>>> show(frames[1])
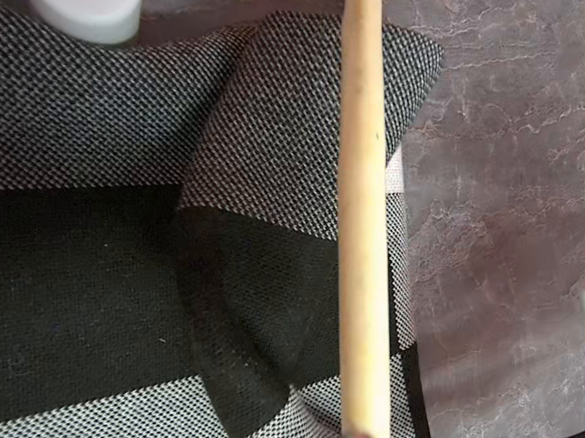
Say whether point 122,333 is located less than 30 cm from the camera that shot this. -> yes
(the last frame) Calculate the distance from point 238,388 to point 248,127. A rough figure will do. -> roughly 9 cm
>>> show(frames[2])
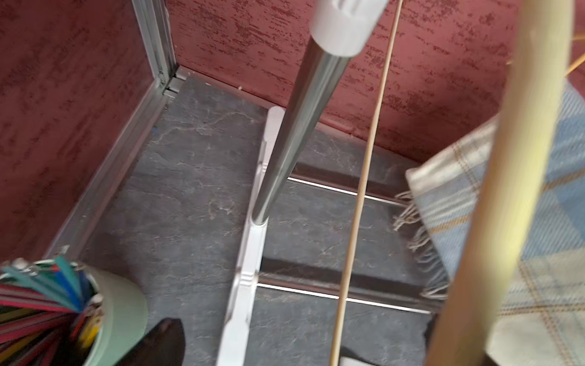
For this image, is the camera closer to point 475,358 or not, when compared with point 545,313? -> yes
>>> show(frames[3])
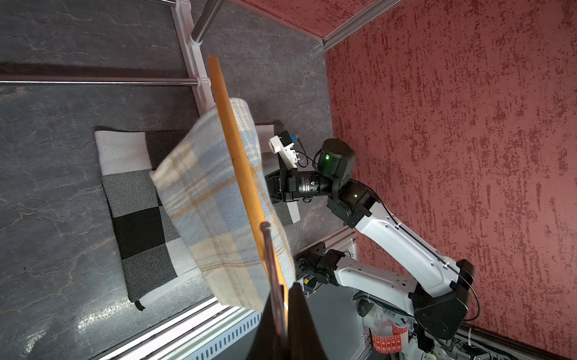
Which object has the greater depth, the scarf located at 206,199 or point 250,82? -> Probably point 250,82.
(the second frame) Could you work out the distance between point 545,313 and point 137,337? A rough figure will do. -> Approximately 43 cm.
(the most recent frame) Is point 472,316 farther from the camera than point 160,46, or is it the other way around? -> The farther one is point 472,316.
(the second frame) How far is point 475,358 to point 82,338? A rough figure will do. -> Straight line: 31 cm.
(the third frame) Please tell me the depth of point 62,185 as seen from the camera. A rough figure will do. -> It's 34 cm away.
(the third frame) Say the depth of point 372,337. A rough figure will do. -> Depth: 94 cm.
